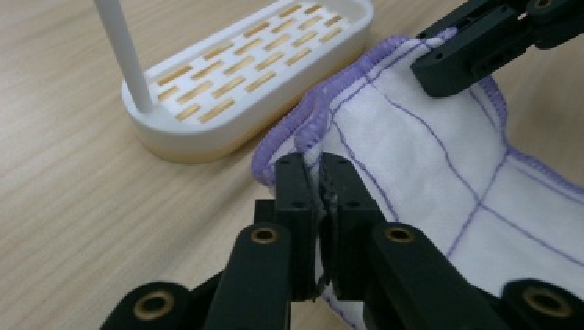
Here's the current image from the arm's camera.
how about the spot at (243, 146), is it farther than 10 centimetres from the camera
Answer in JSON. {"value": true}
